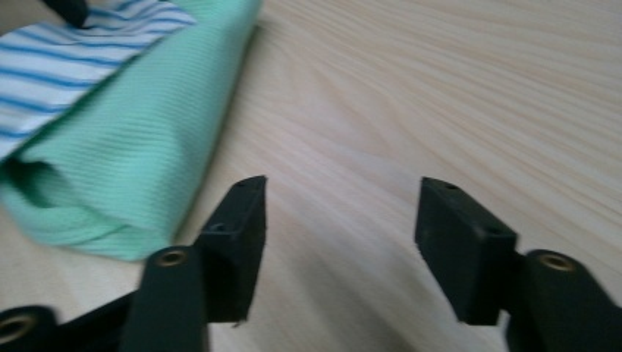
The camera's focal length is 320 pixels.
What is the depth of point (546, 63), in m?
0.162
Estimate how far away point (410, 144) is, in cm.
14.5
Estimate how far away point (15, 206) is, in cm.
13.1
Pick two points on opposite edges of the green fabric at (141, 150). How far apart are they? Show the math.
Physical span ≈ 12.5 cm
Edge pixels: (45, 242), (241, 57)
Span in pixels = √((241 - 45)² + (242 - 57)²) = 270 px
